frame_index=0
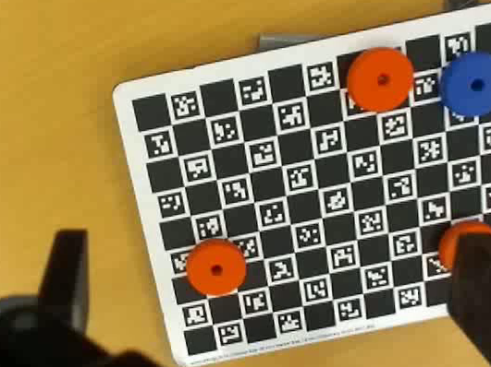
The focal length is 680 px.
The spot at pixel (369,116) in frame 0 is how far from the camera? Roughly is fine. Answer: 41 cm
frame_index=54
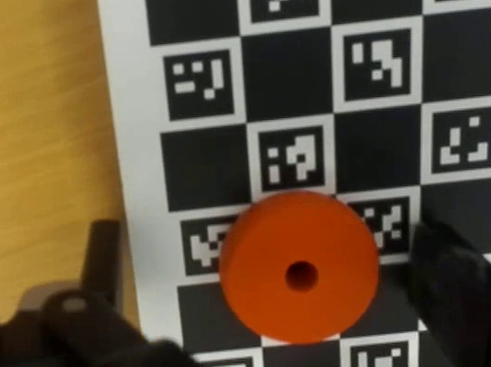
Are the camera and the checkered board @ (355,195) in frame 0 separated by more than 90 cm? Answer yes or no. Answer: no
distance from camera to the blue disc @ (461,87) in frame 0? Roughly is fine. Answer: 41 cm
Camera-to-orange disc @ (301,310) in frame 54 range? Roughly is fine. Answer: 16 cm
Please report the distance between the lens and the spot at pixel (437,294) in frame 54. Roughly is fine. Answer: 16 cm
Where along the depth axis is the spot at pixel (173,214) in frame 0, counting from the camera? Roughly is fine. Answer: 41 cm
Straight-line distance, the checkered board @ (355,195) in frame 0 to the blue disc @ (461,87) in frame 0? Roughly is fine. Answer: 9 cm
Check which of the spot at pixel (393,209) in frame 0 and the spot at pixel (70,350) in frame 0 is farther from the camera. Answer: the spot at pixel (393,209) in frame 0
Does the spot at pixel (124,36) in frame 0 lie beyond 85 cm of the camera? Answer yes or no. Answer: no
